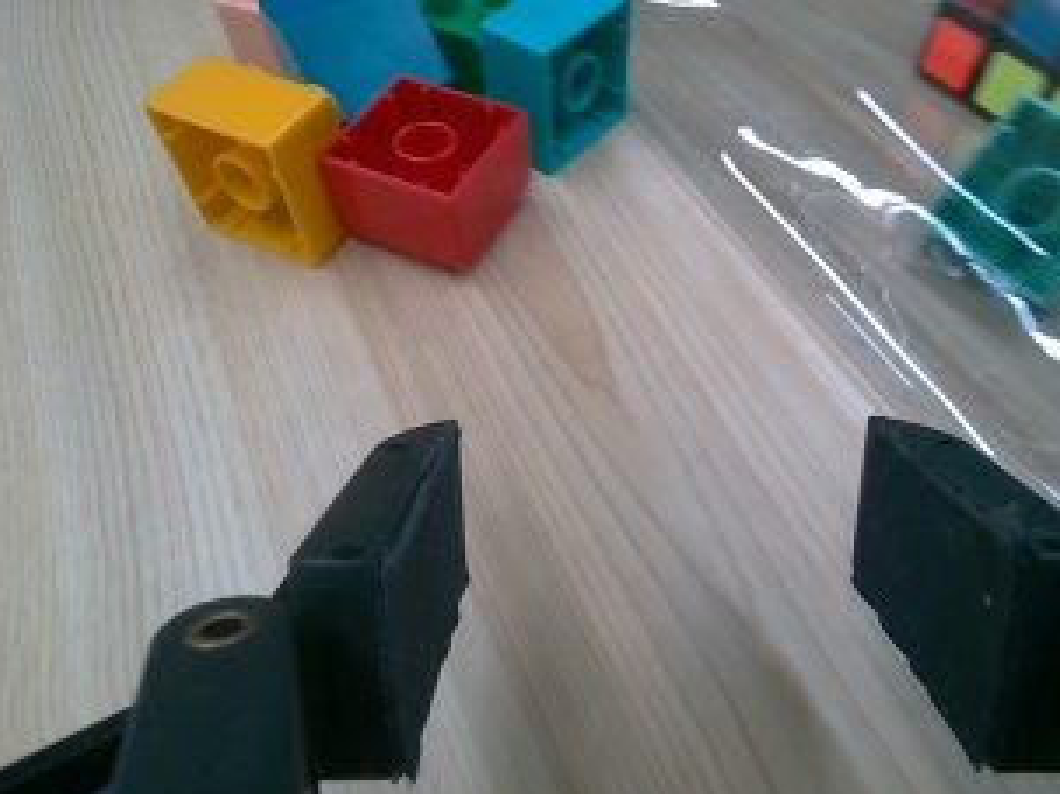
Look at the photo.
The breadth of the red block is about 4 cm.
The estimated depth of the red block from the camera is 15 cm.
